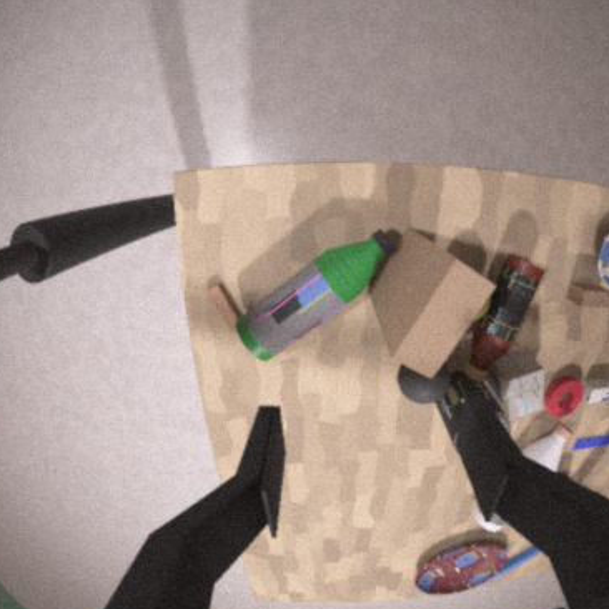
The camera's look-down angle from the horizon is 71°.
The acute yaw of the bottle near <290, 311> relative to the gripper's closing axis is 36°.
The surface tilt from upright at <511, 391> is 89°.
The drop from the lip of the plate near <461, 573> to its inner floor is 2.7 centimetres.
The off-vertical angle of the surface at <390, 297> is 0°.
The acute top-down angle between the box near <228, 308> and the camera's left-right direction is 62°.
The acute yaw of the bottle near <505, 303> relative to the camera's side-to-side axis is 73°.
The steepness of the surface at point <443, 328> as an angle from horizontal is 0°.
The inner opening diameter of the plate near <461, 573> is 19.7 centimetres.
